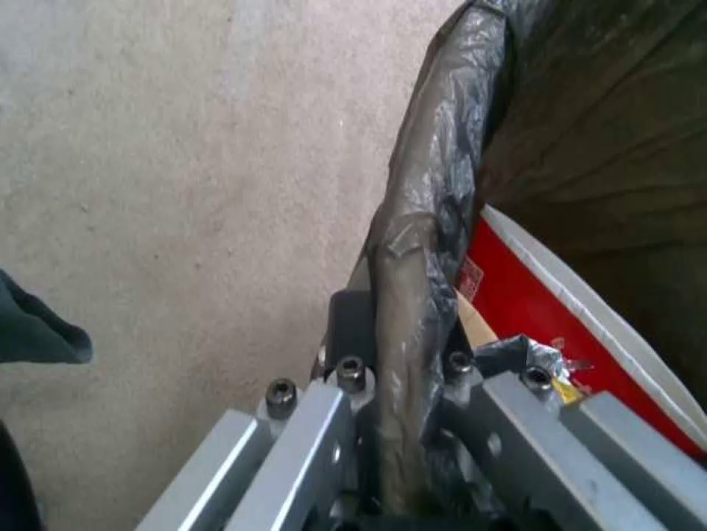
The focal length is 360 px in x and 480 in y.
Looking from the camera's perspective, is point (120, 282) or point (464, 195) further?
point (120, 282)

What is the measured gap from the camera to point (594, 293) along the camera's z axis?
0.21 m

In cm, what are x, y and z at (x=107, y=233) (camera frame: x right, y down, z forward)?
(-27.8, -2.8, 40.6)

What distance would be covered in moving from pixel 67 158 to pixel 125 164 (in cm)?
6.2

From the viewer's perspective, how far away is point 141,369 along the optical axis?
37.4cm

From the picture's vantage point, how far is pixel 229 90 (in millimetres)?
506

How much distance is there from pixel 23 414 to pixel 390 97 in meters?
0.54

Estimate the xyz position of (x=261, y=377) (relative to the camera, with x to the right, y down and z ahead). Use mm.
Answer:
(-102, 94, 406)

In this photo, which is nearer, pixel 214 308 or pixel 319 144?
pixel 214 308

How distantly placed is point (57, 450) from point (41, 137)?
27.2 cm

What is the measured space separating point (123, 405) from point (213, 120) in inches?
11.22

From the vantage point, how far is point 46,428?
13.46 inches

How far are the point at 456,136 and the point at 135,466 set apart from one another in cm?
38.1

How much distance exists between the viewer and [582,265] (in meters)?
0.23

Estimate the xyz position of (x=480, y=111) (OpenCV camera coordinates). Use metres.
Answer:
(0.047, -0.042, 0.131)

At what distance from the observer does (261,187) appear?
0.47 metres

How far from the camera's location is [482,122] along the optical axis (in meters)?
0.13

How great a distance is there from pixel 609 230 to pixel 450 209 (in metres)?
0.15

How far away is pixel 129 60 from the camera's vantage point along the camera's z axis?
1.582ft

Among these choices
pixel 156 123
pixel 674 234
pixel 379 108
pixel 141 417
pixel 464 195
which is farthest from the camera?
pixel 379 108

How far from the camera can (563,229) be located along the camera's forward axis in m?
0.22

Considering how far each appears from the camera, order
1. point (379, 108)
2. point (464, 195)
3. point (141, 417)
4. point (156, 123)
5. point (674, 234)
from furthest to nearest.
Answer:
1. point (379, 108)
2. point (156, 123)
3. point (141, 417)
4. point (674, 234)
5. point (464, 195)
